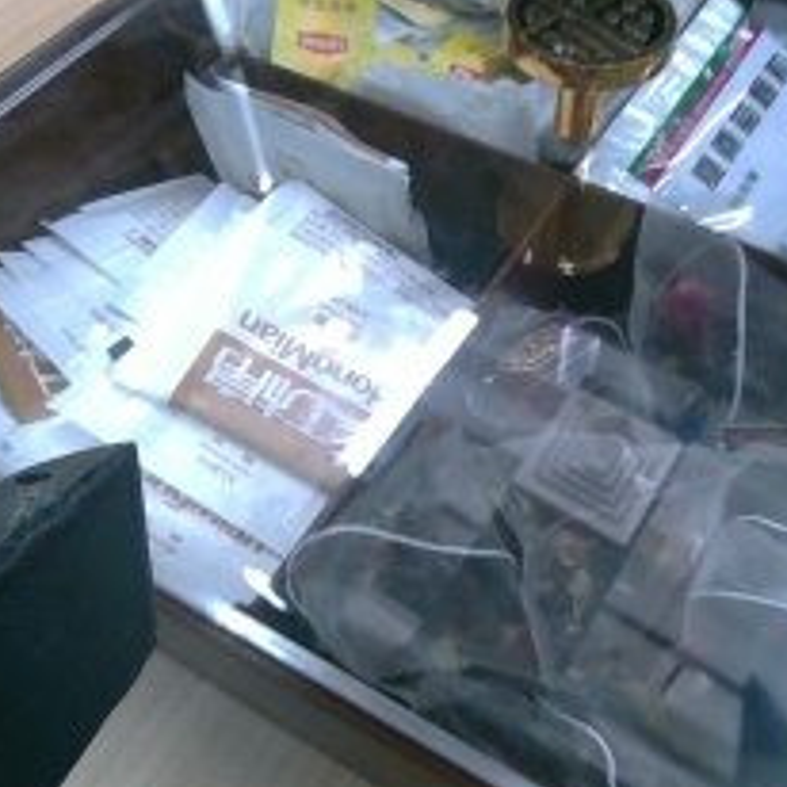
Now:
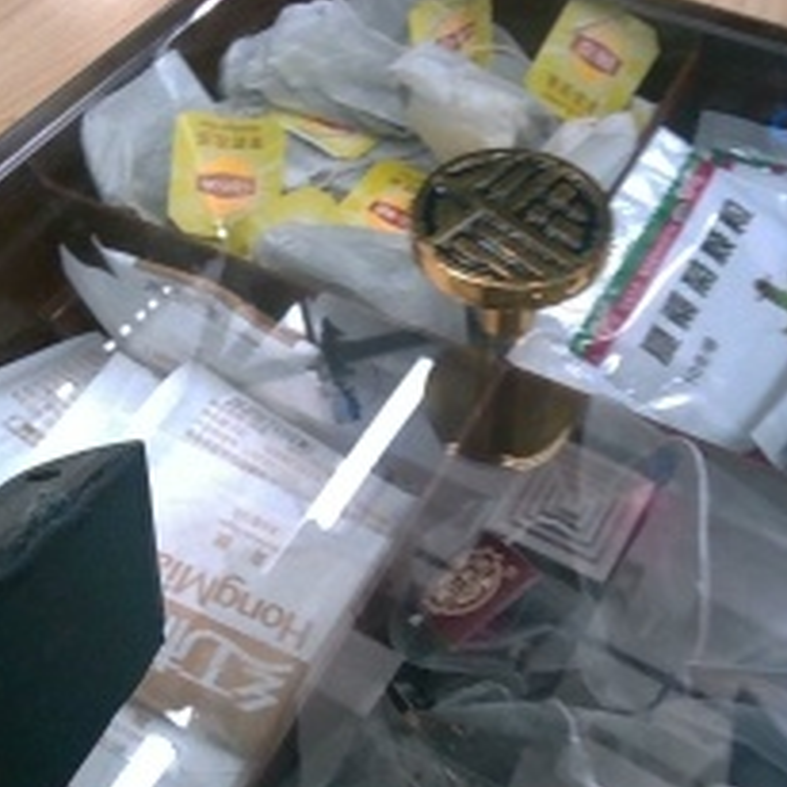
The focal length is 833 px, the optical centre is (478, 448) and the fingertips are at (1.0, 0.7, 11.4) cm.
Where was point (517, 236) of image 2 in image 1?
[596, 30]
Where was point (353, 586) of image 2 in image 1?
[429, 367]
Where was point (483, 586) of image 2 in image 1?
[548, 351]
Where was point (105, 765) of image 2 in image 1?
[220, 487]
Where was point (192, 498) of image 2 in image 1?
[296, 285]
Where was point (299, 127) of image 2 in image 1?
out of view
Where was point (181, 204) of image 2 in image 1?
[283, 56]
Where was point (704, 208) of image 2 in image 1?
[753, 59]
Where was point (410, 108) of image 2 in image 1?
out of view
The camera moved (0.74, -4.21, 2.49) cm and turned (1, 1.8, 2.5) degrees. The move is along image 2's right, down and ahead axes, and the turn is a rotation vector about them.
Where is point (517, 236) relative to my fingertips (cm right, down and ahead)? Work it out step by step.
Same point in image 1: (596, 30)
Lens distortion: small
With the camera's turn undone = (596, 30) rotated by (-1, -1.8, -2.5) degrees = (551, 45)
Parallax in y = 45 - 236 = -191 px
Pixels from centre = 45 - 448 = -403 px
Depth = (focal length * move down - pixels from centre * move ahead) / parallax = (833 * (-4.21) - (-403) * 2.49) / (-191) = (-3506.93 - (-1003.47)) / (-191) = -2503.46 / (-191) = 13.1 cm
Right of the camera = (x - centre x) * depth / focal length = (517 - 478) * 13.1 / 833 = 0.6 cm
Down from the camera = (y - centre y) * depth / focal length = (236 - 448) * 13.1 / 833 = -3.3 cm
From the fingertips = (right, down, depth) - fingertips = (0.6, -3.3, 13.1) - (1.0, 0.7, 11.4) = (-0.4, -4.0, 1.7) cm
Between the fingers? no
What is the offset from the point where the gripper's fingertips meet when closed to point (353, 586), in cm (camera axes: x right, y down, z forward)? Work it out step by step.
Same point in image 1: (429, 367)
Lens distortion: small
With the camera's turn undone = (429, 367) rotated by (-1, -1.8, -2.5) degrees = (400, 384)
Parallax in y = 384 - 586 = -202 px
Pixels from centre = 384 - 448 = -64 px
Depth = (focal length * move down - pixels from centre * move ahead) / parallax = (833 * (-4.21) - (-64) * 2.49) / (-202) = (-3506.93 - (-159.36)) / (-202) = -3347.57 / (-202) = 16.6 cm
Right of the camera = (x - centre x) * depth / focal length = (353 - 478) * 16.6 / 833 = -2.5 cm
Down from the camera = (y - centre y) * depth / focal length = (586 - 448) * 16.6 / 833 = 2.8 cm
From the fingertips = (right, down, depth) - fingertips = (-2.5, 2.8, 16.6) - (1.0, 0.7, 11.4) = (-3.5, 2.1, 5.2) cm
Between the fingers? no
